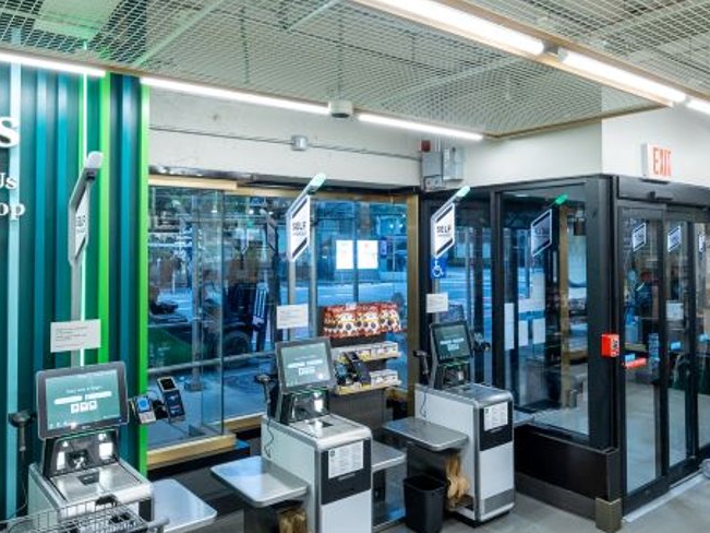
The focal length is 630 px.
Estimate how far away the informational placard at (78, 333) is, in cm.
364.0
